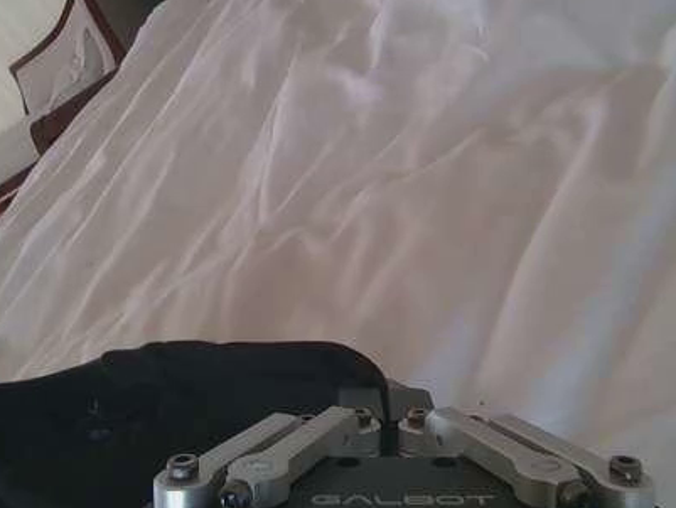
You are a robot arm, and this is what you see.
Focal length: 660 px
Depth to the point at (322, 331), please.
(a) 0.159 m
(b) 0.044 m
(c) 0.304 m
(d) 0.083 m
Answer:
(c) 0.304 m
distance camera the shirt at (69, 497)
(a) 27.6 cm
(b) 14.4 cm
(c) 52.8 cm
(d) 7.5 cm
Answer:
(a) 27.6 cm
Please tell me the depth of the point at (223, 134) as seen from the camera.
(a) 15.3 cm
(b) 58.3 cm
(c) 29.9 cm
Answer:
(b) 58.3 cm
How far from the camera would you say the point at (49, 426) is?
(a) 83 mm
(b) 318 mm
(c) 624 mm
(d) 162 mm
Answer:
(b) 318 mm
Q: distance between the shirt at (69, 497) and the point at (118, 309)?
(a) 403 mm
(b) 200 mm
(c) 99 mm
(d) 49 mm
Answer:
(b) 200 mm
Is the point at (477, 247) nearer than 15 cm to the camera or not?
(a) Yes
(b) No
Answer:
(b) No
